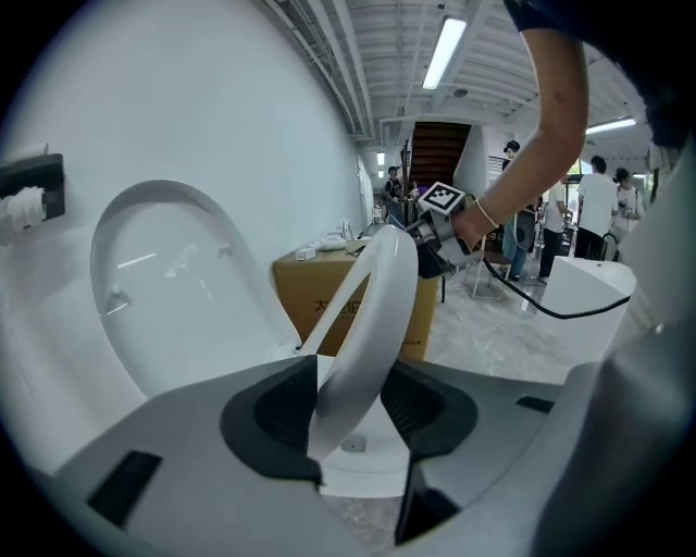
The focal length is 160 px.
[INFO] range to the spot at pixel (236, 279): 37.1 cm
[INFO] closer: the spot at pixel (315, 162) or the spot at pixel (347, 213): the spot at pixel (315, 162)
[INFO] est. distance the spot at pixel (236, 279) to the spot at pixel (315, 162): 141.1 cm
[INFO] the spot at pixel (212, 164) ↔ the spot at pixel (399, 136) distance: 434.0 cm
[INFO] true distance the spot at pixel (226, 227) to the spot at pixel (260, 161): 58.3 cm
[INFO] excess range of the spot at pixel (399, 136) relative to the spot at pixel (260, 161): 242.8 cm
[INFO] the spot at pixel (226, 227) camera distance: 33.8 cm
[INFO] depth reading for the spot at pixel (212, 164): 42.4 cm
